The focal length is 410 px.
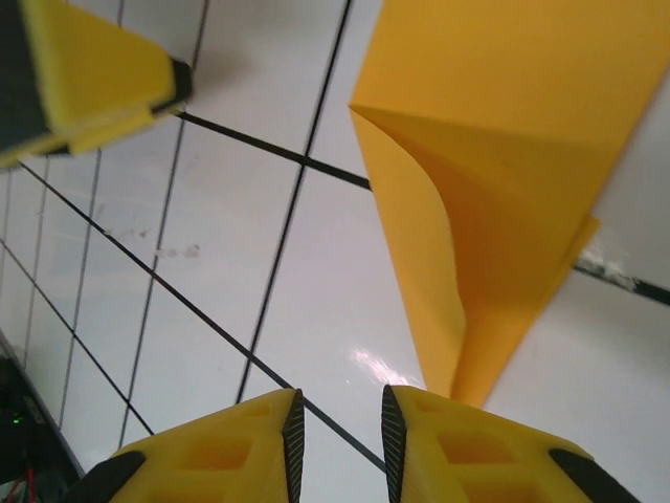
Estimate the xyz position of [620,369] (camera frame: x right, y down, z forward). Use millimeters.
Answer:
(80, 32, 114)

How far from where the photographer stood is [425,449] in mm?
63

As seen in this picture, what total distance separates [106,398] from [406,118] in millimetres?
300

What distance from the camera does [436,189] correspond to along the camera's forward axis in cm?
14.4

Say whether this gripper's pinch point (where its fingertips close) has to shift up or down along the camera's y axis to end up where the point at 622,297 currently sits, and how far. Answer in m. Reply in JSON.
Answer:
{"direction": "up", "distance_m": 0.023}

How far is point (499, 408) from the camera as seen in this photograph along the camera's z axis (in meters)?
0.134

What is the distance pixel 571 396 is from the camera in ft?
0.399

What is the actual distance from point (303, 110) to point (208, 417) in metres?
0.142

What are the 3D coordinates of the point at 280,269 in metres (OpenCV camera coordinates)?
(-0.026, 0.006, 0.194)

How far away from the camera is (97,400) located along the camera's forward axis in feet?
1.048

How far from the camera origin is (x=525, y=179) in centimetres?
12.7

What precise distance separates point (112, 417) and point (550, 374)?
1.000ft

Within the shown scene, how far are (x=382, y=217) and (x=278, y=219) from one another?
0.056 metres

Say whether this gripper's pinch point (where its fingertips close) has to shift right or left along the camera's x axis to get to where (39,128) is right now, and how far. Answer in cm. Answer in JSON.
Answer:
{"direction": "left", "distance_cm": 8.2}

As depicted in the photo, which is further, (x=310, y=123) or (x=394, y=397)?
(x=310, y=123)

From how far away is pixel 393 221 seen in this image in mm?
156

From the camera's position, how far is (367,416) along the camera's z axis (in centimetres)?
16.6

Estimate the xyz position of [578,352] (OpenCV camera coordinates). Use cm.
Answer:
(7.1, 2.8, 12.0)

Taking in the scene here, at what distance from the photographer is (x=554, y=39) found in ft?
0.396

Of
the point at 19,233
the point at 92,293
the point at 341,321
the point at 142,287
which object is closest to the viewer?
the point at 341,321

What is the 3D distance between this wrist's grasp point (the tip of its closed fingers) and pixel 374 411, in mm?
78

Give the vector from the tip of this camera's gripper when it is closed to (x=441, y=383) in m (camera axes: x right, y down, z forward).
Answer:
(0.035, 0.010, 0.052)

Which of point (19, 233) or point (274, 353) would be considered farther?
point (19, 233)

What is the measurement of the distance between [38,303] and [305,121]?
1.185 ft

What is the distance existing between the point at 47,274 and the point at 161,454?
15.49 inches

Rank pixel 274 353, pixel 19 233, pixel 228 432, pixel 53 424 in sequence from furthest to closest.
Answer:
pixel 19 233 → pixel 53 424 → pixel 274 353 → pixel 228 432

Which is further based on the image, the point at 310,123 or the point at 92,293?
the point at 92,293
